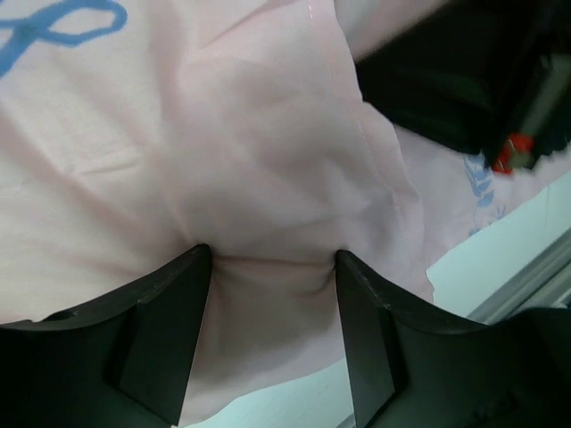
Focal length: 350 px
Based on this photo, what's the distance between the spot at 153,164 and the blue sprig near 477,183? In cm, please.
approx. 22.0 cm

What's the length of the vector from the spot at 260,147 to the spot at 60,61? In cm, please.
approx. 7.8 cm

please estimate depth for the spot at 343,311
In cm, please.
approx. 12.5 cm

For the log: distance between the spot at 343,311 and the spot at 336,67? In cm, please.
approx. 9.6 cm

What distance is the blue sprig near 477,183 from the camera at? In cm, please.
approx. 25.0 cm

